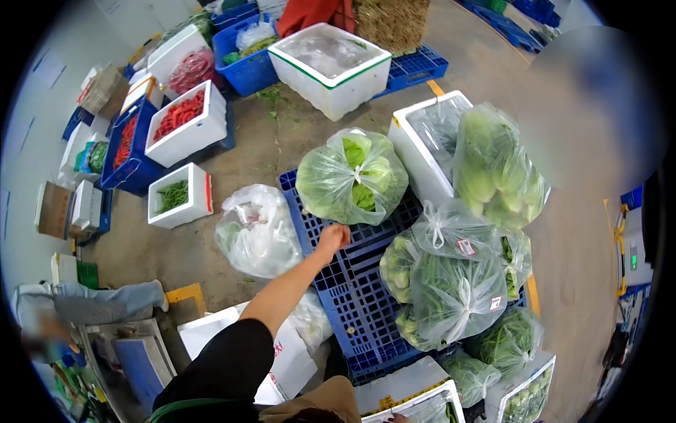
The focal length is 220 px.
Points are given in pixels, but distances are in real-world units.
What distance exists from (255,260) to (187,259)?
0.730m

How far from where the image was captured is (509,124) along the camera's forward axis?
18.36 inches

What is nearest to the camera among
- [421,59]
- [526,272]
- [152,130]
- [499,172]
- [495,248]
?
[499,172]

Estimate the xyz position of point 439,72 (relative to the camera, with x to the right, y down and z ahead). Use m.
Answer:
(0.880, -1.125, 1.294)

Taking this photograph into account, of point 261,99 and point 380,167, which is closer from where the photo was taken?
point 380,167

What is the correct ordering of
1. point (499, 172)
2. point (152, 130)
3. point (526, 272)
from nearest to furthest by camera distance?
point (499, 172), point (526, 272), point (152, 130)

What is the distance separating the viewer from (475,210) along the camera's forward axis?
57.3 cm

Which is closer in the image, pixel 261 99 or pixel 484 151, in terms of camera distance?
pixel 484 151

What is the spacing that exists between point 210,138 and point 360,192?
0.983 metres

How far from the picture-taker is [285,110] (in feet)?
4.582

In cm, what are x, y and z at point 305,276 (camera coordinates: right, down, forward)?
(-5.2, 13.8, 46.9)

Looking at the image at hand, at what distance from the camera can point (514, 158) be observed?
42.7cm

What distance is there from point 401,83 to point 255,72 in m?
1.078

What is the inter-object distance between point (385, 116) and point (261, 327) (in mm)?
1410

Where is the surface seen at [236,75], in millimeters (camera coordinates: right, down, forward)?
(-669, -1000, 1234)

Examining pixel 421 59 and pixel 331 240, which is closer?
pixel 331 240

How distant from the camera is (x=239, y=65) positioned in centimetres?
117.7

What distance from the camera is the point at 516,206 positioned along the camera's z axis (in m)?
0.481

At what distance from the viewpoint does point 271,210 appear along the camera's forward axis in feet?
3.032

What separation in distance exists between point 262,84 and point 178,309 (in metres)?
1.790

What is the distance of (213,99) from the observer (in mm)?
1062

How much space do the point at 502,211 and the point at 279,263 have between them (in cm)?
98.8

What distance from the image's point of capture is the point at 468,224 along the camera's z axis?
58.1 centimetres
